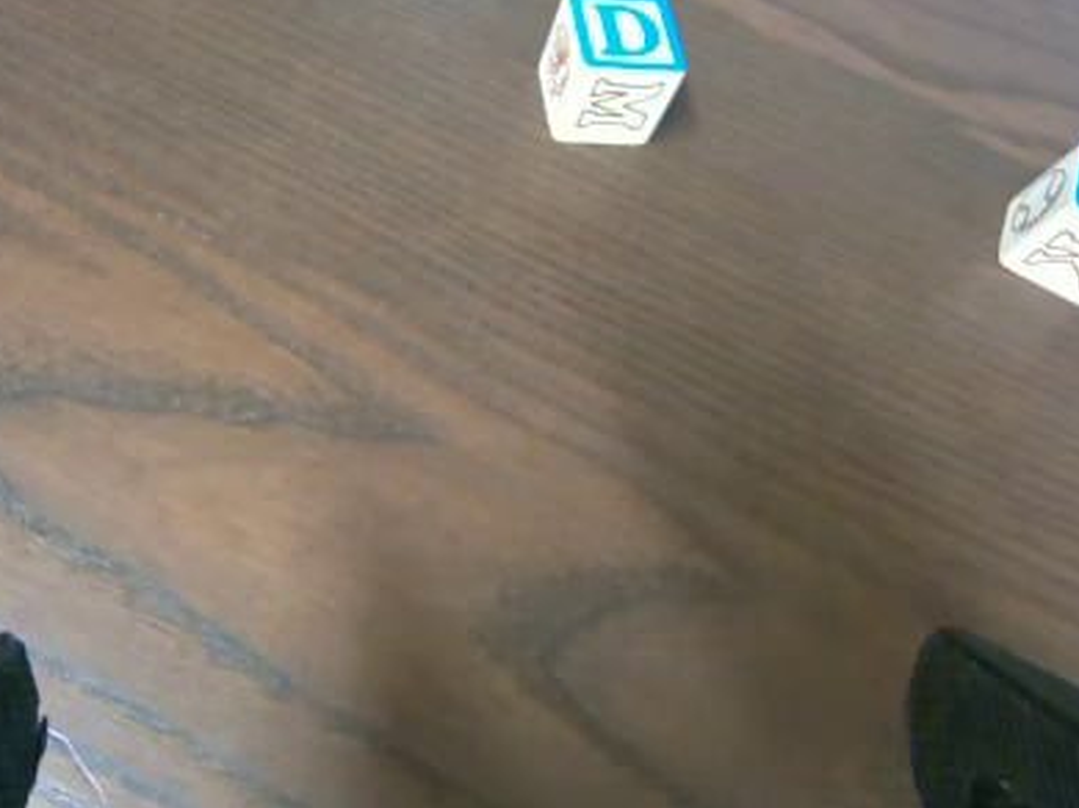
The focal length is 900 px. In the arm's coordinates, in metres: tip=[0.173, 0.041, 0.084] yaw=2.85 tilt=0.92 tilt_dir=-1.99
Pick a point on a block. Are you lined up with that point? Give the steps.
Block: pixel (612, 73)
Spot straight below the gripper: (376, 766)
Offset right in the image: about 0.050 m
Offset up in the image: about 0.166 m
Image right, in the arm's axes = (cos(yaw), sin(yaw)) = (cos(2.85), sin(2.85)) = (-0.958, 0.287)
Image up, in the arm's axes = (-sin(yaw), cos(yaw)) = (-0.287, -0.958)
Move = offset right * image right + offset up * image up = 0.050 * (-0.958, 0.287) + 0.166 * (-0.287, -0.958) = (-0.096, -0.145) m
New position = tip + move = (0.173, 0.041) + (-0.096, -0.145) = (0.077, -0.104) m
Distance to move = sqrt((-0.096)^2 + (-0.145)^2) = 0.174 m
Lined up (within 0.02 m)? 0.174 >= 0.02, so no
